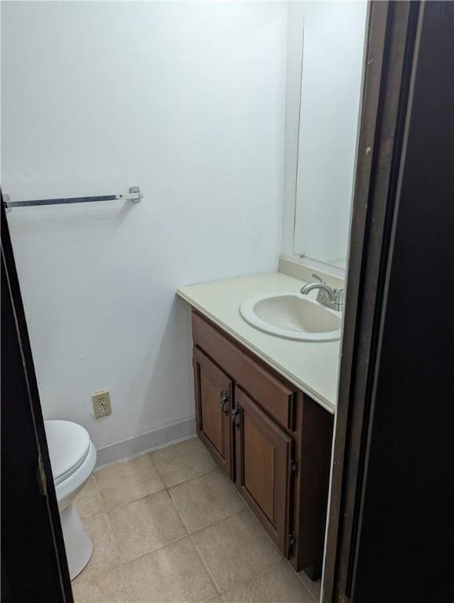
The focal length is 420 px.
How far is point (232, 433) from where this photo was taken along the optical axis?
62.8 inches

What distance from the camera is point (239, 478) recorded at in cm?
160

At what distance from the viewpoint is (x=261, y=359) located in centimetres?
131

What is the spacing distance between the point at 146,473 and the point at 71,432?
19.9 inches

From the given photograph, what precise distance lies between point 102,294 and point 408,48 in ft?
4.64

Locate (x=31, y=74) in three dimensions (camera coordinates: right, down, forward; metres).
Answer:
(-0.65, -0.75, 1.40)

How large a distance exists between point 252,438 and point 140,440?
0.78 m

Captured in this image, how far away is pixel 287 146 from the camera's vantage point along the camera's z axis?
6.28 ft

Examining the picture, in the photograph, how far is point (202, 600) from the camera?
1.35m

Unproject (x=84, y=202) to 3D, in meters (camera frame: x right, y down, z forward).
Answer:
(-0.53, -0.37, 1.57)

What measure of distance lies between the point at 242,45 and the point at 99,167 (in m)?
0.76

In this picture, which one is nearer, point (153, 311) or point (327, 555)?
point (327, 555)

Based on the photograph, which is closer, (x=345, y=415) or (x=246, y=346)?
(x=345, y=415)

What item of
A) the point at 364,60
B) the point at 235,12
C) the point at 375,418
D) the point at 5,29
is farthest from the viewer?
the point at 235,12

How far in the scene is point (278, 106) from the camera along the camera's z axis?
6.09ft

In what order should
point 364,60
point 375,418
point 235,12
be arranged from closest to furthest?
point 364,60, point 375,418, point 235,12

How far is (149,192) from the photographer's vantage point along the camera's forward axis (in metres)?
1.70

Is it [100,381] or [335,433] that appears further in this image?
[100,381]

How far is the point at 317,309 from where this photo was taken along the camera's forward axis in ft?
5.32

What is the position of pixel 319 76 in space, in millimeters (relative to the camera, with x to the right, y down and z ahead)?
(371, -905, 1699)

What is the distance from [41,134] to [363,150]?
1225 mm

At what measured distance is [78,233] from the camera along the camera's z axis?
1620mm

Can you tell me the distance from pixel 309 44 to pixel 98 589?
2146 mm
